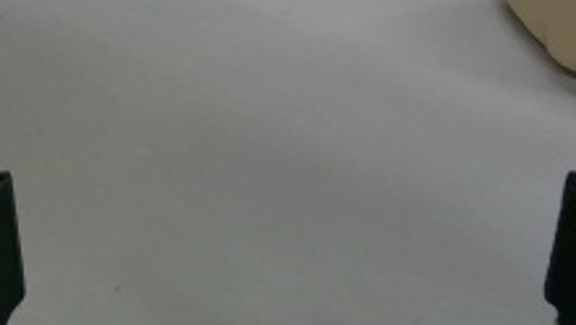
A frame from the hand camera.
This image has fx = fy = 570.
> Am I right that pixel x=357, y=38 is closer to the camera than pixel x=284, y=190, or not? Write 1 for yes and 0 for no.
0
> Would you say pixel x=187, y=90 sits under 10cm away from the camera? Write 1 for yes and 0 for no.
0
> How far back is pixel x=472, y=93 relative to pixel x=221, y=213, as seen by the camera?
approx. 4.5cm
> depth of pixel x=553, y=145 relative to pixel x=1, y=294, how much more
approx. 12.4cm
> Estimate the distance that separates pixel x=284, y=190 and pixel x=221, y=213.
approx. 2.2cm
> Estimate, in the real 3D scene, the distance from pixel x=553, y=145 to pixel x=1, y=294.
approx. 18.6cm
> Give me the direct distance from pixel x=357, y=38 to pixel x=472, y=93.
approx. 5.4cm
